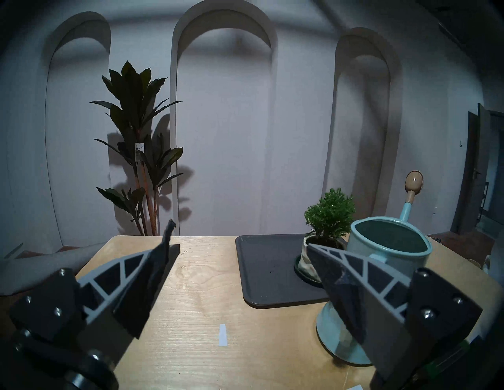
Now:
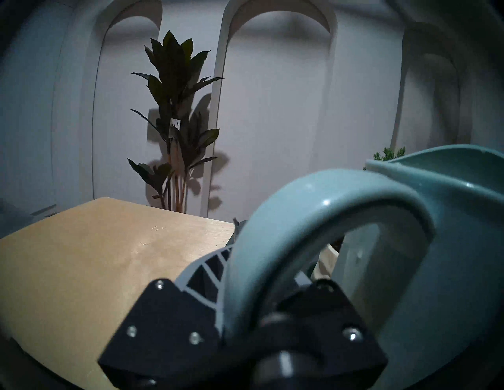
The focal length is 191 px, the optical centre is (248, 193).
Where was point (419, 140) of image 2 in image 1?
[352, 136]
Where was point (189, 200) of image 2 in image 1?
[161, 216]
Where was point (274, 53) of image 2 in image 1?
[222, 71]
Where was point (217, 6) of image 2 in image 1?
[165, 28]
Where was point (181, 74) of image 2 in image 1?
[141, 101]
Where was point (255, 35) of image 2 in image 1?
[203, 54]
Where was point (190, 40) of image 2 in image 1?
[148, 70]
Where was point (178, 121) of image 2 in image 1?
[142, 144]
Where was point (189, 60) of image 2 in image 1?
[147, 87]
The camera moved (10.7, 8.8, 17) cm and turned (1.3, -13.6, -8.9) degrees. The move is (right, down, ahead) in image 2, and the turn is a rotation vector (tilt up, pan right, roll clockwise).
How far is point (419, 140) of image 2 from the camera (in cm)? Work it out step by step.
Same point in image 1: (352, 136)
Lens distortion: too large to triangulate
Depth by eye ≈ 134.3 cm
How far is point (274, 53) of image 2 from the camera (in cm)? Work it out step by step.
Same point in image 1: (222, 71)
Lens distortion: too large to triangulate
Depth by eye ≈ 135.6 cm
